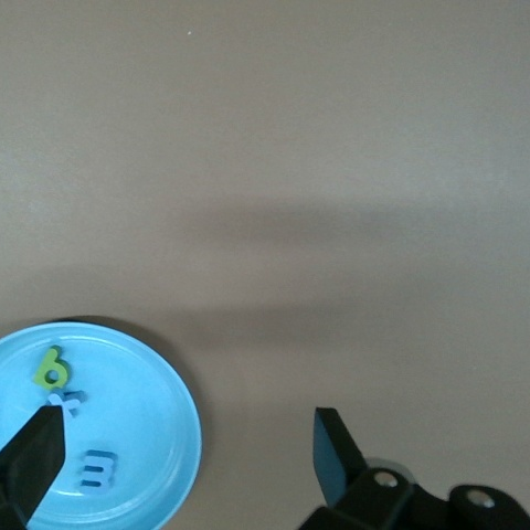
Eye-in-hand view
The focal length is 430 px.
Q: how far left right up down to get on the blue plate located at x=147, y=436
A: That's 4.7cm left and 9.4cm down.
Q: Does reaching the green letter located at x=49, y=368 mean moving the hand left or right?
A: Easy: left.
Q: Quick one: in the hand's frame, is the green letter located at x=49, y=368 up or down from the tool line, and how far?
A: The gripper should go 2.9cm down.
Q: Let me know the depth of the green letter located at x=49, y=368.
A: It's roughly 33.3cm from the lens.
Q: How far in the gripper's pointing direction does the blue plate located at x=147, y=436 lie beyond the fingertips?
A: Still 18.4cm.
